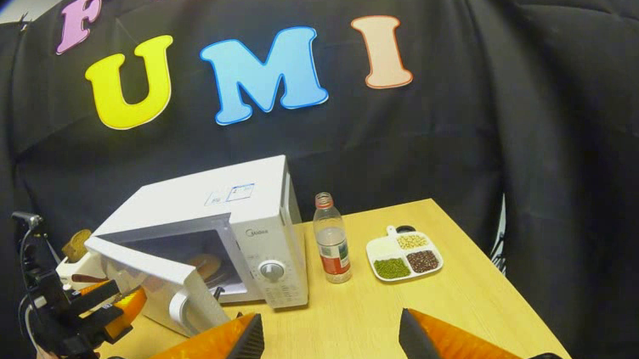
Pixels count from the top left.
Query: Work out how far the spot at pixel 447,186 is from the camera's viewpoint. Reply in plain English.
Result: Depth: 85.4 cm.
Query: How far is the spot at pixel 234,302 located from the spot at pixel 144,238? Reply in plain English.
Result: I'd say 25.3 cm.
Query: What distance separates the spot at pixel 393,233 from the camera? Reply in plain English.
Result: I'd say 66.5 cm.
